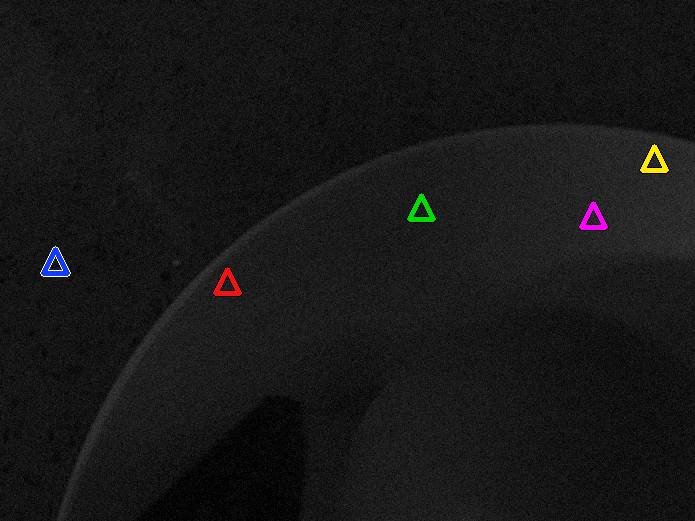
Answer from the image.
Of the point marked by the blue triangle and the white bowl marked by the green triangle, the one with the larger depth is the point marked by the blue triangle.
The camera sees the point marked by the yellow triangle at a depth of 12.9 cm.
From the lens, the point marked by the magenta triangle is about 13.6 cm away.
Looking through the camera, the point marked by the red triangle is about 13.1 cm away.
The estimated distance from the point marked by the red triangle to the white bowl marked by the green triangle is 2.9 cm.
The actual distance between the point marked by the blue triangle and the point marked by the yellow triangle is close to 11.9 cm.
